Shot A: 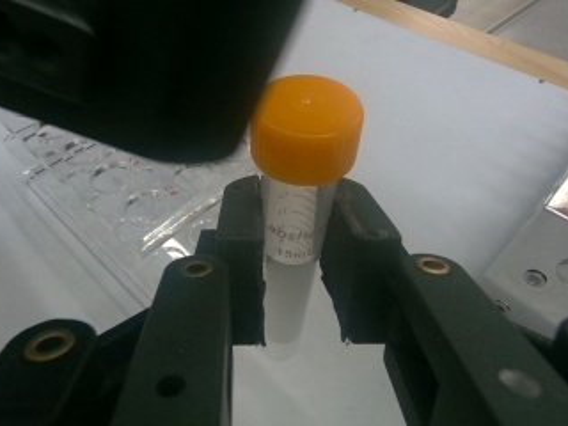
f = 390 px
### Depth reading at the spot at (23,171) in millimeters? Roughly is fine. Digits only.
248

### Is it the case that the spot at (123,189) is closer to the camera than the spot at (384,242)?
no

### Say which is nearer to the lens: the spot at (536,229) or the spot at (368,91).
spot at (536,229)

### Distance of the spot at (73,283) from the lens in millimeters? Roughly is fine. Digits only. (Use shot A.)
200

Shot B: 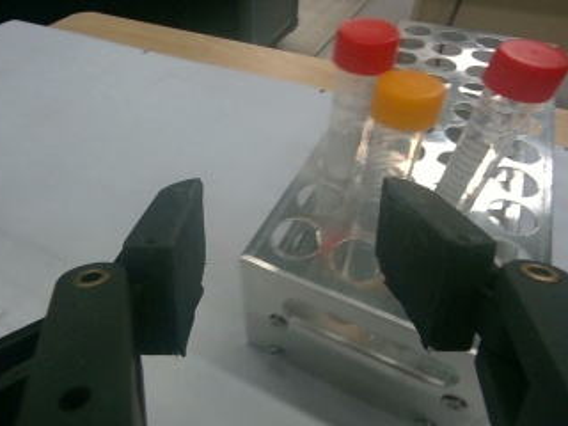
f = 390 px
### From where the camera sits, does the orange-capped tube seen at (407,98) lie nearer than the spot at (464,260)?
no

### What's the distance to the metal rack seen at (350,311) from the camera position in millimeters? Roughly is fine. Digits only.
131

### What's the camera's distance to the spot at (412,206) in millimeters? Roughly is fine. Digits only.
86

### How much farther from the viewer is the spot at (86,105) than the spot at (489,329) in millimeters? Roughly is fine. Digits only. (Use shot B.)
256

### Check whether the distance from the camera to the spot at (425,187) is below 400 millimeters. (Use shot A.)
yes

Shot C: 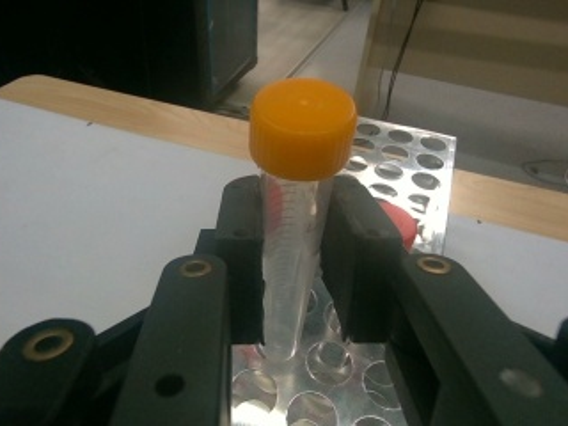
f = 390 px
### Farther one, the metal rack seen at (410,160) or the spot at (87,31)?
spot at (87,31)

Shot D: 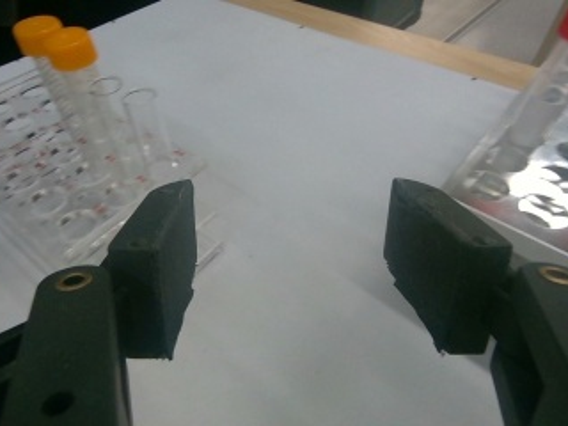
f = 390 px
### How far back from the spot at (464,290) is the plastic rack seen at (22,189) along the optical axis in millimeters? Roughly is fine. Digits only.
100

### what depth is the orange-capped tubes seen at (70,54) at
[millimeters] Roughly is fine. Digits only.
161

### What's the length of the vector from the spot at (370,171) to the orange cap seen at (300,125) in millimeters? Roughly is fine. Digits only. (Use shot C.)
202

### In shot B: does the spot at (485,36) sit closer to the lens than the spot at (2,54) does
yes

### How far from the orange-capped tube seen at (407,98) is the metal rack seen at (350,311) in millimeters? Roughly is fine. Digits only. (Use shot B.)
70

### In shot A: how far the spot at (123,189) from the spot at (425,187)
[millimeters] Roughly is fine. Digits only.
197

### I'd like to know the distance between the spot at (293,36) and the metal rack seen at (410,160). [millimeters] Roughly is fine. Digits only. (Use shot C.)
2668

